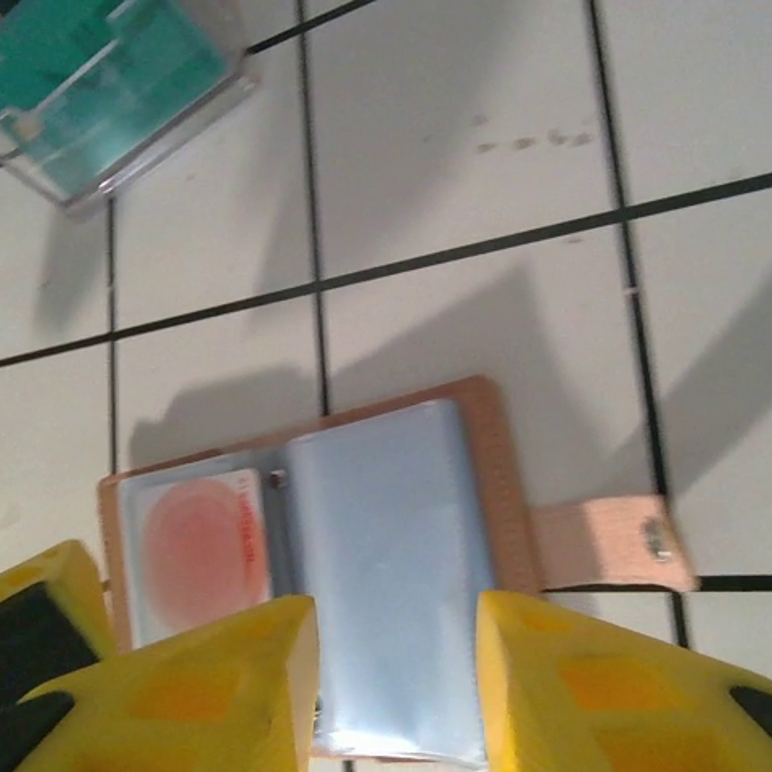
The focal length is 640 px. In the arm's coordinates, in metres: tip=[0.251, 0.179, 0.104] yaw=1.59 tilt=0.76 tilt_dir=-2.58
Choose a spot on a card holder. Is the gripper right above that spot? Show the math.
Card holder: at (502, 483)
Going straight down, the gripper lands at: (540, 566)
Error right in the image ~ -0.010 m
Error up in the image ~ 0.023 m
Image right, in the arm's axes = (cos(yaw), sin(yaw)) = (cos(1.59), sin(1.59)) = (-0.019, 1.000)
Image up, in the arm's axes = (-sin(yaw), cos(yaw)) = (-1.000, -0.019)
Move = error right * image right + error up * image up = -0.010 * (-0.019, 1.000) + 0.023 * (-1.000, -0.019) = (-0.023, -0.010) m
Target = tip + move = (0.251, 0.179) + (-0.023, -0.010) = (0.228, 0.169) m
Length of the move = sqrt((-0.023)**2 + (-0.010)**2) = 0.025 m
Lined up (within 0.02 m)? 0.025 >= 0.02, so no
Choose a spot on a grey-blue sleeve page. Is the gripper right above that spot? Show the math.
Grey-blue sleeve page: at (390, 563)
Going straight down, the gripper lands at: (540, 566)
Error right in the image ~ -0.044 m
Error up in the image ~ 0.000 m
Image right, in the arm's axes = (cos(yaw), sin(yaw)) = (cos(1.59), sin(1.59)) = (-0.019, 1.000)
Image up, in the arm's axes = (-sin(yaw), cos(yaw)) = (-1.000, -0.019)
Move = error right * image right + error up * image up = -0.044 * (-0.019, 1.000) + 0.000 * (-1.000, -0.019) = (0.001, -0.044) m
Target = tip + move = (0.251, 0.179) + (0.001, -0.044) = (0.252, 0.135) m
Length of the move = sqrt(0.001**2 + (-0.044)**2) = 0.044 m
Lined up (within 0.02 m)? 0.044 >= 0.02, so no
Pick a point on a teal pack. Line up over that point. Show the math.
Teal pack: at (90, 81)
Going straight down, the gripper lands at: (540, 566)
Error right in the image ~ -0.145 m
Error up in the image ~ 0.173 m
Image right, in the arm's axes = (cos(yaw), sin(yaw)) = (cos(1.59), sin(1.59)) = (-0.019, 1.000)
Image up, in the arm's axes = (-sin(yaw), cos(yaw)) = (-1.000, -0.019)
Move = error right * image right + error up * image up = -0.145 * (-0.019, 1.000) + 0.173 * (-1.000, -0.019) = (-0.170, -0.148) m
Target = tip + move = (0.251, 0.179) + (-0.170, -0.148) = (0.081, 0.031) m
Length of the move = sqrt((-0.170)**2 + (-0.148)**2) = 0.225 m
Already lined up (within 0.02 m)? 0.225 >= 0.02, so no
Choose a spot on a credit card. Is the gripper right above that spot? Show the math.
Credit card: at (190, 547)
Going straight down, the gripper lands at: (540, 566)
Error right in the image ~ -0.117 m
Error up in the image ~ 0.004 m
Image right, in the arm's axes = (cos(yaw), sin(yaw)) = (cos(1.59), sin(1.59)) = (-0.019, 1.000)
Image up, in the arm's axes = (-sin(yaw), cos(yaw)) = (-1.000, -0.019)
Move = error right * image right + error up * image up = -0.117 * (-0.019, 1.000) + 0.004 * (-1.000, -0.019) = (-0.002, -0.117) m
Target = tip + move = (0.251, 0.179) + (-0.002, -0.117) = (0.249, 0.062) m
Length of the move = sqrt((-0.002)**2 + (-0.117)**2) = 0.117 m
Lined up (within 0.02 m)? 0.117 >= 0.02, so no
